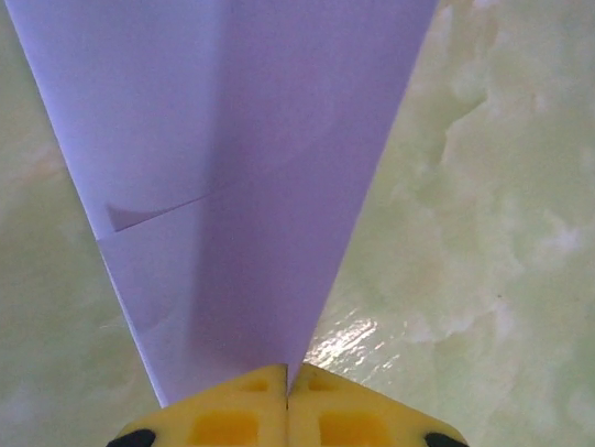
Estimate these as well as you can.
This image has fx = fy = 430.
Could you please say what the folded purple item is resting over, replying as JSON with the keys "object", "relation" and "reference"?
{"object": "folded purple paper", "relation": "on", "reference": "marbled green surface"}

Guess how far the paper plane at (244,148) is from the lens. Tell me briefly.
9.9 centimeters.

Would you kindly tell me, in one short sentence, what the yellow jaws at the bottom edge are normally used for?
They are normally used for gripping and picking up objects.

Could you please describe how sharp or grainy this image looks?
Slightly soft and grainy

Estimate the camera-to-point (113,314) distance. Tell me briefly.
I'd say 8.7 centimeters.

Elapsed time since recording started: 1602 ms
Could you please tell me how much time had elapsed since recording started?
1602 ms

